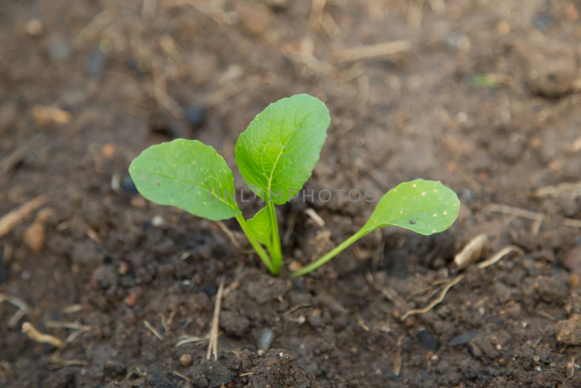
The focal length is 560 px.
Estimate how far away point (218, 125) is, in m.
0.21
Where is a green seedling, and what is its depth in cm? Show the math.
Pixel: (277, 180)
Endpoints: (133, 162), (459, 203)
Size in the image = √((459 − 133)² + (203 − 162)²) = 329 px
True size ≈ 8.5 cm
Depth = focal length × true size ÷ size in the image = 560 × 8.5 ÷ 329 = 14.5 cm
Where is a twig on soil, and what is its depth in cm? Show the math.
Pixel: (215, 323)
Endpoints: (209, 359), (222, 276)
Size in the image = √((222 − 209)² + (359 − 276)²) = 84 px
True size ≈ 2.3 cm
Depth = focal length × true size ÷ size in the image = 560 × 2.3 ÷ 84 = 15.3 cm
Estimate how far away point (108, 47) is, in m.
0.23
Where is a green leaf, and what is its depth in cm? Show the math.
Pixel: (186, 178)
Endpoints: (135, 159), (240, 212)
Size in the image = √((240 − 135)² + (212 − 159)²) = 118 px
True size ≈ 3.0 cm
Depth = focal length × true size ÷ size in the image = 560 × 3.0 ÷ 118 = 14.2 cm
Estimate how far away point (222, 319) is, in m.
0.16
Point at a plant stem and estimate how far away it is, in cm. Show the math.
Pixel: (329, 254)
Endpoints: (291, 277), (368, 231)
Size in the image = √((368 − 291)² + (277 − 231)²) = 90 px
True size ≈ 2.5 cm
Depth = focal length × true size ÷ size in the image = 560 × 2.5 ÷ 90 = 15.6 cm
